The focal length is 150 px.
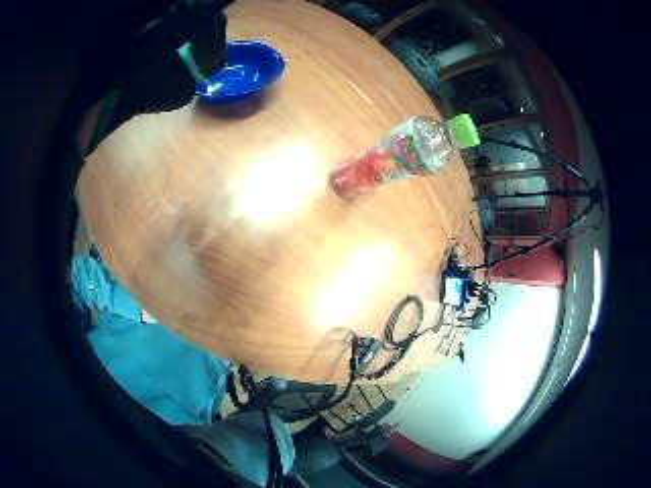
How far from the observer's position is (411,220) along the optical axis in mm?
360

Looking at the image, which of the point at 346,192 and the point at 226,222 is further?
the point at 346,192

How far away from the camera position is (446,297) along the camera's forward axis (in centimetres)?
44.5

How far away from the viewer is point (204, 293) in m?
0.16

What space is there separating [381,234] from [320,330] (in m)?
0.22

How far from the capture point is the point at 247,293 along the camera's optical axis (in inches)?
7.60

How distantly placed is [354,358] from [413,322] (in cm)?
26.3

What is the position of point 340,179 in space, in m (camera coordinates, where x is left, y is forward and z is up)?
(-0.016, 0.225, 0.084)

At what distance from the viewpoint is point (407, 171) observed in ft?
0.48

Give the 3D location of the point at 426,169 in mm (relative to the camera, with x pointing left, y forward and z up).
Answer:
(-95, 129, 65)

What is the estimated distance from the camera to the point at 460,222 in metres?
0.54

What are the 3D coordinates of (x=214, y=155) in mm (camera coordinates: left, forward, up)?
(159, 162, 109)

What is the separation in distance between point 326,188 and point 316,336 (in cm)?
26.3

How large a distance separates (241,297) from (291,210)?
0.15m

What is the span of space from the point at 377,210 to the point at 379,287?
16.4cm

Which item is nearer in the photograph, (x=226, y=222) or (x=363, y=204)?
(x=226, y=222)

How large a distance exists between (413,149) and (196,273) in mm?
289

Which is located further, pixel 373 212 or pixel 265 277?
pixel 373 212

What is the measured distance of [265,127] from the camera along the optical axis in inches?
7.67

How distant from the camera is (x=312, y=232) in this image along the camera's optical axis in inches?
9.31

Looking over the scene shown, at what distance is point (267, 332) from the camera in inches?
8.10
